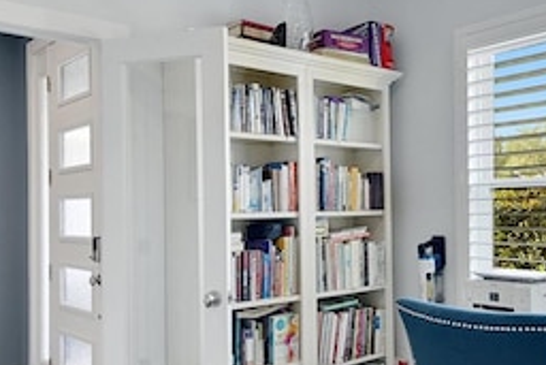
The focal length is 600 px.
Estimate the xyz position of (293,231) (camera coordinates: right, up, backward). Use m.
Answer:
(0.12, -0.25, -3.03)

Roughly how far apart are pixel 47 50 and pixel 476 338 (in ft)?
12.0

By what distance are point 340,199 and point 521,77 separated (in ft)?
3.65

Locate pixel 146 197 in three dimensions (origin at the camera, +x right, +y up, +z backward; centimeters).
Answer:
(-53, -7, -282)

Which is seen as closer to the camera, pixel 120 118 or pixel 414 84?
pixel 120 118

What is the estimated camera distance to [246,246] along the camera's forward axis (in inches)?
116

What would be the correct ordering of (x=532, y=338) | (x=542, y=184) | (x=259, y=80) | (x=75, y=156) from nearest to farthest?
(x=532, y=338) → (x=542, y=184) → (x=259, y=80) → (x=75, y=156)

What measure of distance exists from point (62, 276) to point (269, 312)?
1.76 meters

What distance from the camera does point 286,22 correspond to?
3253 millimetres

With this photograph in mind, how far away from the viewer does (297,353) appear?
297 centimetres

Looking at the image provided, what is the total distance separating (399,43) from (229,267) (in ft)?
5.59

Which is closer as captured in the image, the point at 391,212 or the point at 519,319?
the point at 519,319

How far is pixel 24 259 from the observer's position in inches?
186

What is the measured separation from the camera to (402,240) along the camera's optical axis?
11.0 ft

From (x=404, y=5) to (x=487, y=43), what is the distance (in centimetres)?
70

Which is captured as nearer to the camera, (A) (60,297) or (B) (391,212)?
(B) (391,212)

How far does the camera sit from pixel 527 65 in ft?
9.04

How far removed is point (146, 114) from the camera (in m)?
2.85

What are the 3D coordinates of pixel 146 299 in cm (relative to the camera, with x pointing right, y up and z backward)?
(-53, -52, -279)

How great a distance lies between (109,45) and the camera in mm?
2822

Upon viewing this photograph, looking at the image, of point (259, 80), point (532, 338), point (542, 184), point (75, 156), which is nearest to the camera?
point (532, 338)

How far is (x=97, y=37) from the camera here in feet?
9.62

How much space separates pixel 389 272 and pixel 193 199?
1.20 m
